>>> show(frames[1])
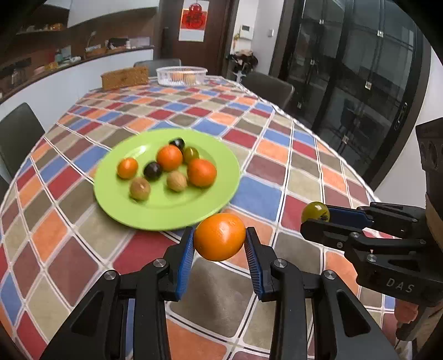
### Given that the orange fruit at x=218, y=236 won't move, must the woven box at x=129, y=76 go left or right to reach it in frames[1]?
right

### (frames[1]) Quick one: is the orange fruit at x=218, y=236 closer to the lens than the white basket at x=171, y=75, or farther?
closer

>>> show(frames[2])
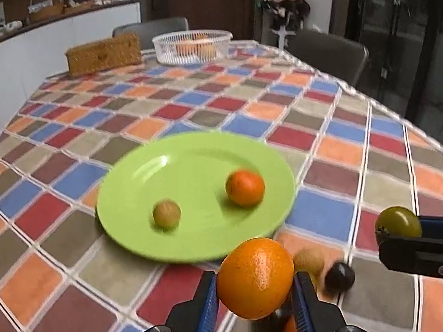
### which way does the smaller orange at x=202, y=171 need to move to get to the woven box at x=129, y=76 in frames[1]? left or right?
left

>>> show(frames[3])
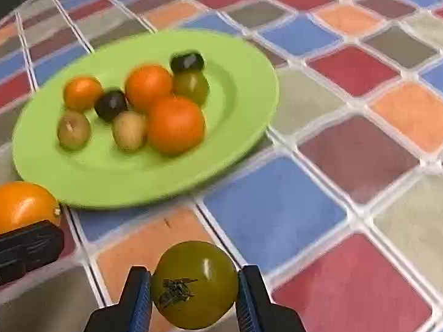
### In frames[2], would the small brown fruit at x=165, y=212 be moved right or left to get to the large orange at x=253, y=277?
right

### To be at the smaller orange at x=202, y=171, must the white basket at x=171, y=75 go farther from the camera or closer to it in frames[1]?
closer

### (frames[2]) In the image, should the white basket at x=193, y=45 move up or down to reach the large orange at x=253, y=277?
down

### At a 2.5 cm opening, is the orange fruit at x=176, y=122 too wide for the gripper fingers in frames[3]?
yep

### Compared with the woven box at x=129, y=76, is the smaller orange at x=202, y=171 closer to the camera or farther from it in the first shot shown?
closer

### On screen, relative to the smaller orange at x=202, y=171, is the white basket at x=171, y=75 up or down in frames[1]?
up

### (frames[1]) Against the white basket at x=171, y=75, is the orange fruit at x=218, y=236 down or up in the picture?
down

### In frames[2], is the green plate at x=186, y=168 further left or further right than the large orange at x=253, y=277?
left

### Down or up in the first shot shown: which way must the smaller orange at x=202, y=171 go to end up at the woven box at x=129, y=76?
up

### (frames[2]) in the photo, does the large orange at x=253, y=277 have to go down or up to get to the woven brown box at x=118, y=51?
up

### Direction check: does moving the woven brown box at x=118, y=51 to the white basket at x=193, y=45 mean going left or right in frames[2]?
right

